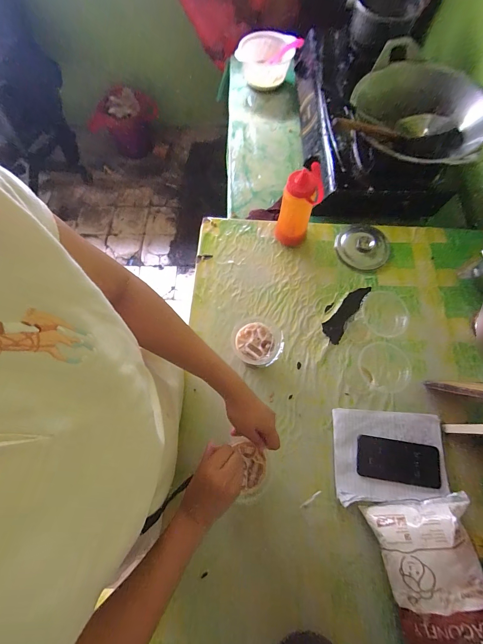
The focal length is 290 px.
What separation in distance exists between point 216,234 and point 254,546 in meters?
0.679

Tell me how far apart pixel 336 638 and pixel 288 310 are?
581 millimetres

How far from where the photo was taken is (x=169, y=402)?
1.428 ft

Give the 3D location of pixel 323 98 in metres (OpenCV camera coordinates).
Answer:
(0.249, -0.682, 0.874)

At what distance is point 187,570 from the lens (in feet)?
1.661

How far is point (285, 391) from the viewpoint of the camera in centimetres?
61.0

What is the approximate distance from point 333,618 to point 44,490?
566mm

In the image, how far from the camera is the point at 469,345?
0.642m

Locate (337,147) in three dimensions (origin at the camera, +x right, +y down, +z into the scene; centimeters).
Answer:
(26.8, -48.9, 80.1)

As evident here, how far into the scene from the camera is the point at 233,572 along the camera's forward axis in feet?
1.649

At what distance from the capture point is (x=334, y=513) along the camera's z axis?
528 mm

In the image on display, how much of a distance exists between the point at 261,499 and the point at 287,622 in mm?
177

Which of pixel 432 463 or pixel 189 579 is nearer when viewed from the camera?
pixel 189 579

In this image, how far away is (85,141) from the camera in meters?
1.802

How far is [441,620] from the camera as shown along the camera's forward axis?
42.8 cm

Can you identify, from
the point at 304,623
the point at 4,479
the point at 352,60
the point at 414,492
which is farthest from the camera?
the point at 352,60

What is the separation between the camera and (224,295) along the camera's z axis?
0.680 meters

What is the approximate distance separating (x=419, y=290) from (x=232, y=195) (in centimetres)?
57.7

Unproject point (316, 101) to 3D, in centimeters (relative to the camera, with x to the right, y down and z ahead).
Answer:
(24.1, -70.5, 91.4)

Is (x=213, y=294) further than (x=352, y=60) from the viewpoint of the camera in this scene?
No

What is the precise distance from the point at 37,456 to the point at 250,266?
0.601m

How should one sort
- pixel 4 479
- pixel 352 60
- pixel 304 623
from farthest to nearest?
pixel 352 60, pixel 304 623, pixel 4 479
